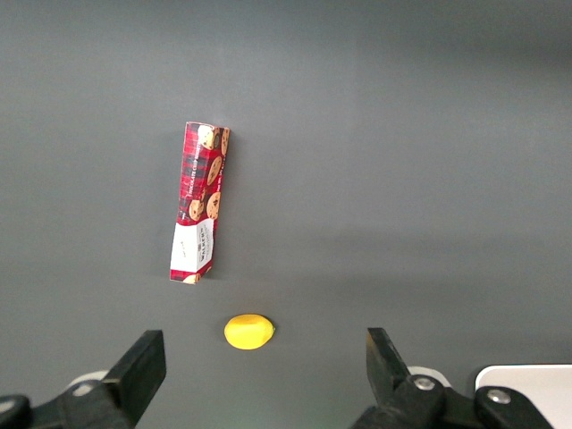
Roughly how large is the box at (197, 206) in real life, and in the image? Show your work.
Actual size ≈ 22.6 cm
Edges: (187, 283), (208, 124)
Apparent size = √((208 - 187)² + (283 - 124)²) = 160 px
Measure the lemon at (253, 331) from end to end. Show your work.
Actual size ≈ 8.1 cm
Edges: (224, 331), (273, 331)
Apparent size = 273 - 224 = 49 px
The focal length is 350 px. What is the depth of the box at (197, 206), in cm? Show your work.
Distance = focal length · actual size / apparent size = 350 · 22.6 / 160 = 49.4 cm
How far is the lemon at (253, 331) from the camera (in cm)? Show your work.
Distance = focal length · actual size / apparent size = 350 · 8.1 / 49 = 57.9 cm
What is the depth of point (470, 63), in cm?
52.7
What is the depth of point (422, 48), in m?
0.521
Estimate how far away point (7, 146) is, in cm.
53.1
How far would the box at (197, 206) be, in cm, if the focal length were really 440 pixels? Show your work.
Distance = focal length · actual size / apparent size = 440 · 22.6 / 160 = 62.1 cm
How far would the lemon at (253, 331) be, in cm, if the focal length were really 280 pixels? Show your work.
Distance = focal length · actual size / apparent size = 280 · 8.1 / 49 = 46.3 cm
